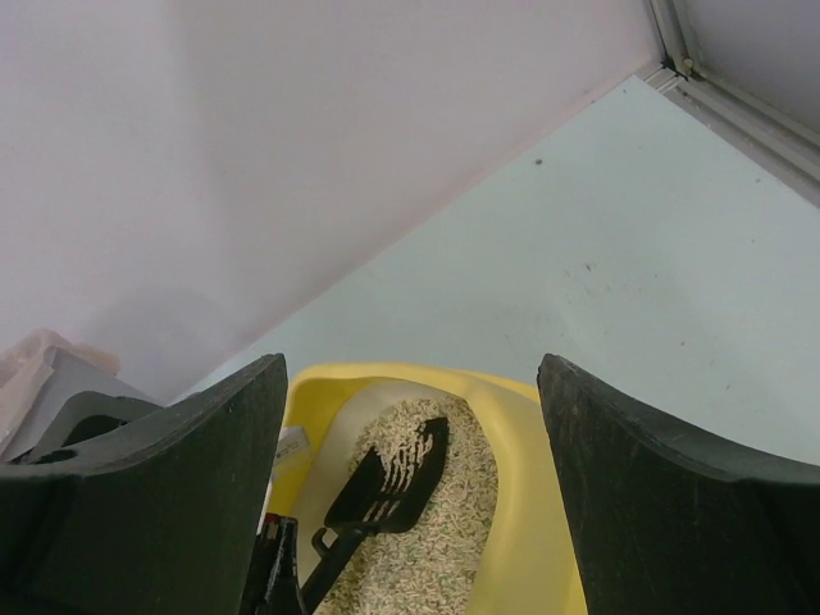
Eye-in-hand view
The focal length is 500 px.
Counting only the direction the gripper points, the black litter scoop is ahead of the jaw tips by 6.8 cm.
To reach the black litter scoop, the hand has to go left.
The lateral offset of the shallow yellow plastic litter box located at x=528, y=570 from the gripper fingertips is 5.9 cm to the right.
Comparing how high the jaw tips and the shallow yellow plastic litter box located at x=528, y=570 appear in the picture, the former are higher.
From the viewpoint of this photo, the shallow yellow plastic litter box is 25.7 cm away.
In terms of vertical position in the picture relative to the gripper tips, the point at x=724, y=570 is further down.
